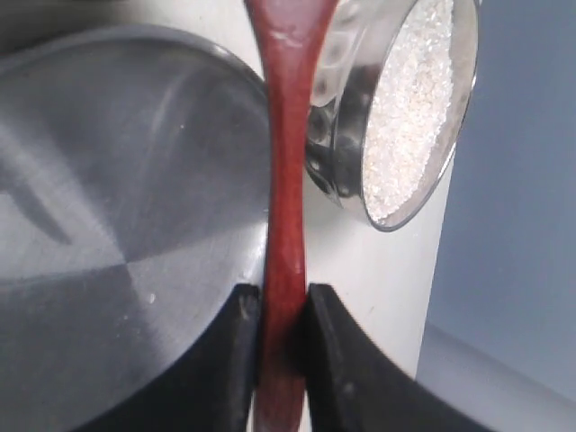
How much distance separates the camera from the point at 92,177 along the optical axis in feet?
0.549

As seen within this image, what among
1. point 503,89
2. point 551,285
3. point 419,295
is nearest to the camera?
point 419,295

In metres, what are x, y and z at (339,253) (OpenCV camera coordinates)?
(0.043, 0.046, 0.360)

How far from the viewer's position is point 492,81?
0.728 metres

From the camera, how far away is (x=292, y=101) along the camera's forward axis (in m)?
0.100

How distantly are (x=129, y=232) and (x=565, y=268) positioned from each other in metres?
0.843

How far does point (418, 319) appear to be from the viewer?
2.118 ft

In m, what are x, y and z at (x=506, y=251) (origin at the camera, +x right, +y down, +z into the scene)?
(0.425, 0.105, 0.867)

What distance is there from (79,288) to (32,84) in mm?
84

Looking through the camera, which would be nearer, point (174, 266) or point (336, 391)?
point (336, 391)

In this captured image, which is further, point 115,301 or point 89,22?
point 115,301

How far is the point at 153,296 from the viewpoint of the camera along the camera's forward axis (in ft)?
0.692

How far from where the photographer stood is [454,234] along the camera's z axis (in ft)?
3.054

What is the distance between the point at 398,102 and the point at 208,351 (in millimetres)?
186

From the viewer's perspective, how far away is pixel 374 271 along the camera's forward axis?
439mm

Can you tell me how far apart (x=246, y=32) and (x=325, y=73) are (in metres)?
0.041

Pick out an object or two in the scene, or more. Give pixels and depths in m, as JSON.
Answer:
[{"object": "bowl", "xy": [338, 108], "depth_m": 0.193}]

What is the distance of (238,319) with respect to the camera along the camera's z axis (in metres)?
0.094
